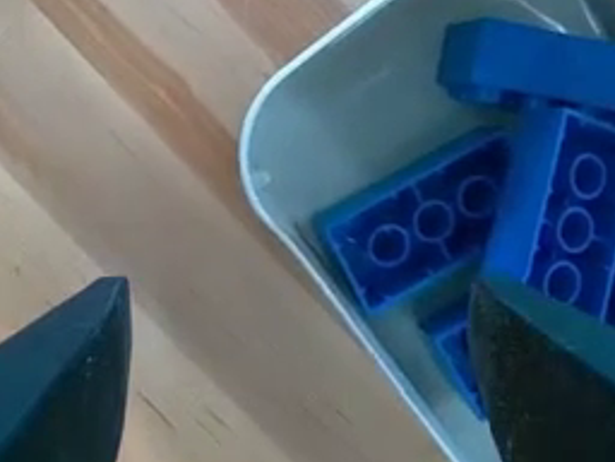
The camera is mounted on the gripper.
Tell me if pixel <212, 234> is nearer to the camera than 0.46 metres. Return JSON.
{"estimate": true}
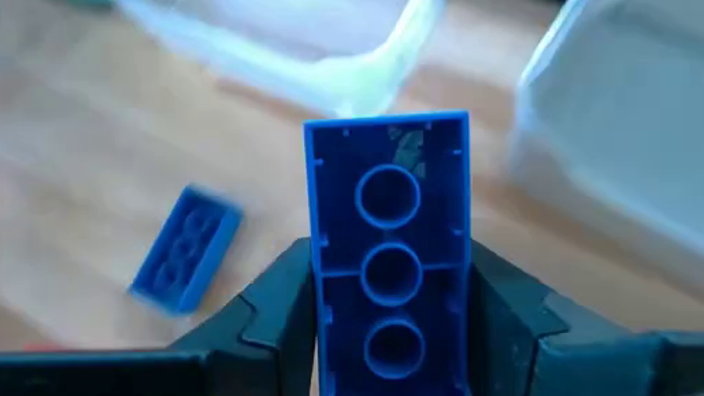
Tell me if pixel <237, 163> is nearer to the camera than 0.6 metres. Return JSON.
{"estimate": true}
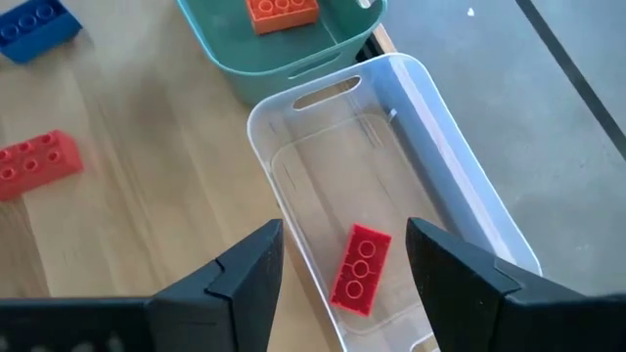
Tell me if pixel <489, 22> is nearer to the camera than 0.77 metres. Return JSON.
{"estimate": false}
